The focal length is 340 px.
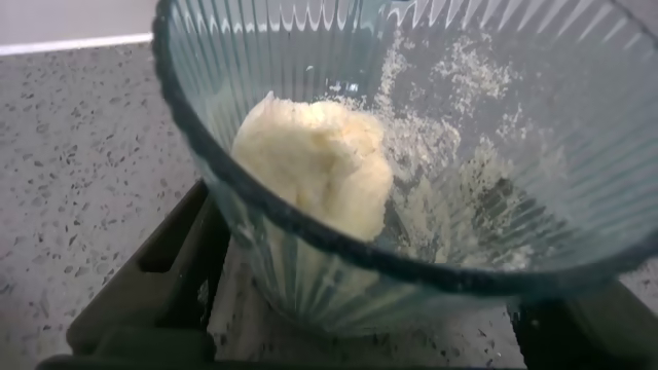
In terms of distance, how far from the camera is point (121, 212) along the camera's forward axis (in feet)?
0.446

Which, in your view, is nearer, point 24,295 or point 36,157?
point 24,295

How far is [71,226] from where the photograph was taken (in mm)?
130

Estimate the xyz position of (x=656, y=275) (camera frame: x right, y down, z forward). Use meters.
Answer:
(0.154, 0.041, 0.155)

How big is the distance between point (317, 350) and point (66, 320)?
88 mm

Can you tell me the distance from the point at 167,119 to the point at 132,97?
0.077 ft

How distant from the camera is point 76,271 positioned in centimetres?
12.2

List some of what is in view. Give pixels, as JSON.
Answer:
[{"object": "ribbed cup", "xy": [412, 176]}]

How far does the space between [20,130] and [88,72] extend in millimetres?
42

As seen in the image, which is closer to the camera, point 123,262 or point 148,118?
point 123,262

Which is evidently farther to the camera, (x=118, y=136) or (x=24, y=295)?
(x=118, y=136)

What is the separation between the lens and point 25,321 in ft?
0.370

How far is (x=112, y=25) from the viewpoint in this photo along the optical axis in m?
0.177

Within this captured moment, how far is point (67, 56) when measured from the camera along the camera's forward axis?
172mm

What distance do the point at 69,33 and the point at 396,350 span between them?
0.725 feet

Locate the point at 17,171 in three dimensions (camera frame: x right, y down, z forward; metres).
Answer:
(-0.129, -0.007, 0.138)

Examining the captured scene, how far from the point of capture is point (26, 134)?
147 mm

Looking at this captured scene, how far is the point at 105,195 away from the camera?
5.45 inches
